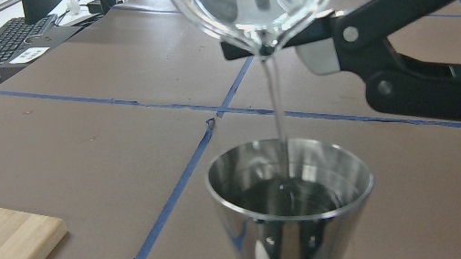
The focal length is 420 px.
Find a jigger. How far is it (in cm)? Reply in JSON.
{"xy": [267, 230], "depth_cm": 16.2}
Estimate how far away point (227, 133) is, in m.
0.544
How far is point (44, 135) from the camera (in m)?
0.568
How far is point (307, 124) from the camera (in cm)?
55.1
